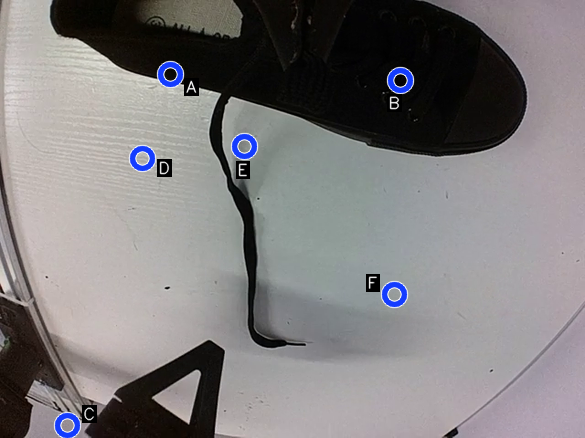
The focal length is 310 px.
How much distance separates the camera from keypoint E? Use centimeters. About 19 cm
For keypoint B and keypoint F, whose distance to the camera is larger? Keypoint F
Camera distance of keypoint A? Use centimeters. About 13 cm
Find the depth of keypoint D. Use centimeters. About 19 cm
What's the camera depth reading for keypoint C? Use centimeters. About 37 cm
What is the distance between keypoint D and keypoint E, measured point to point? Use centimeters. About 7 cm
